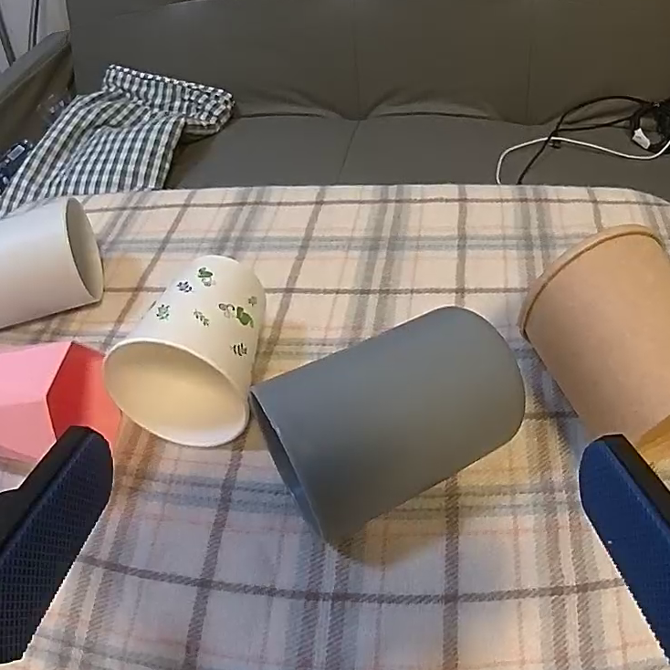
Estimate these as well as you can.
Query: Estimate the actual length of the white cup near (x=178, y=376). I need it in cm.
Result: 9.5
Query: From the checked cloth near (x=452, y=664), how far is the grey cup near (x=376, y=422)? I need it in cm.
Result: 10.6
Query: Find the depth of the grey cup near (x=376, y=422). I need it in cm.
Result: 19.9
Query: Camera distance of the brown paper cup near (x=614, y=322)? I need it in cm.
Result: 21.8
